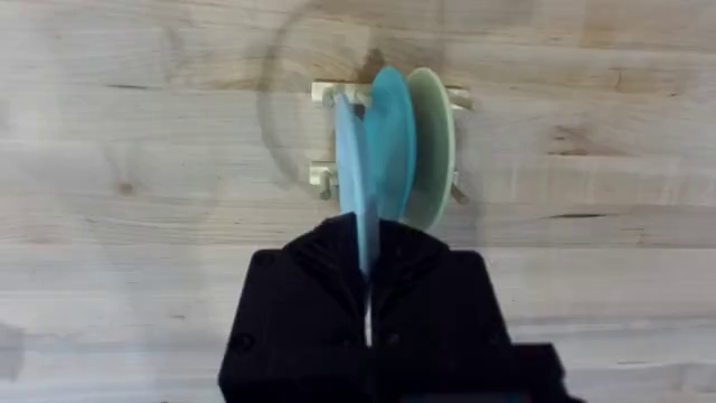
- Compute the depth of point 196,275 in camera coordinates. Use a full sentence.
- In camera coordinates, point 196,275 has a depth of 37.5 cm.
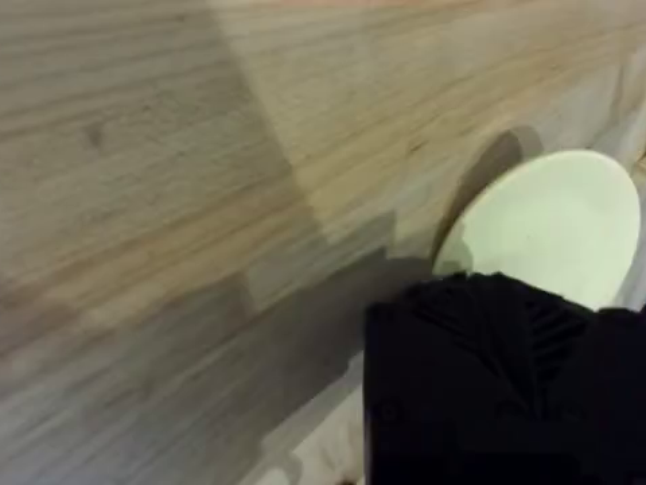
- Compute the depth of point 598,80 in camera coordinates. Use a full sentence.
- In camera coordinates, point 598,80 has a depth of 26.2 cm.
